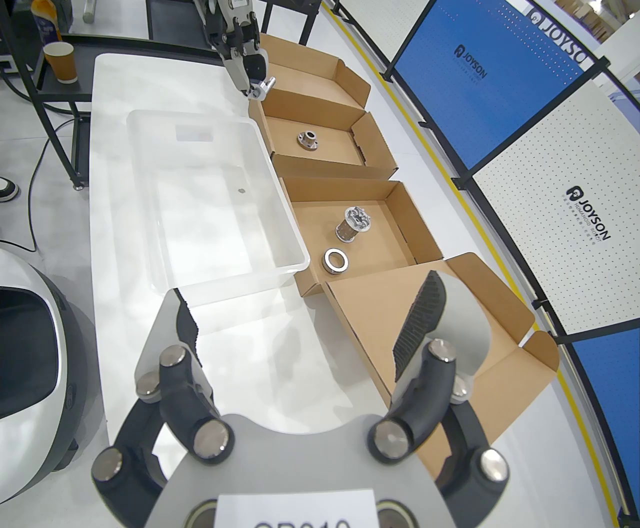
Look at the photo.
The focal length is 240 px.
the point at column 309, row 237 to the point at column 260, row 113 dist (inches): 10.4
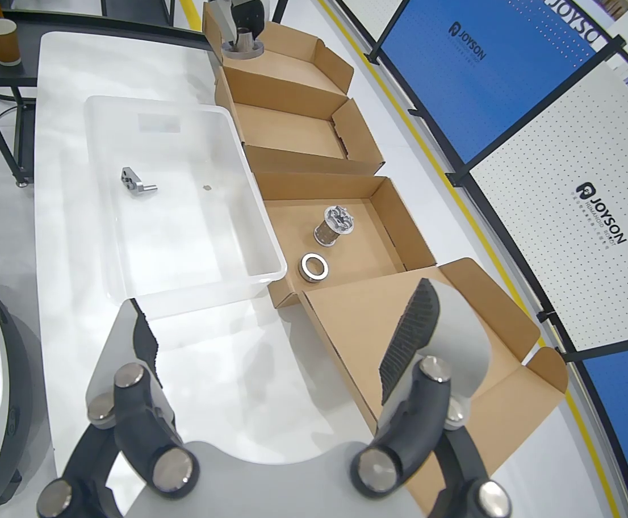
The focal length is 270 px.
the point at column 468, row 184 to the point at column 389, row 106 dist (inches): 35.6
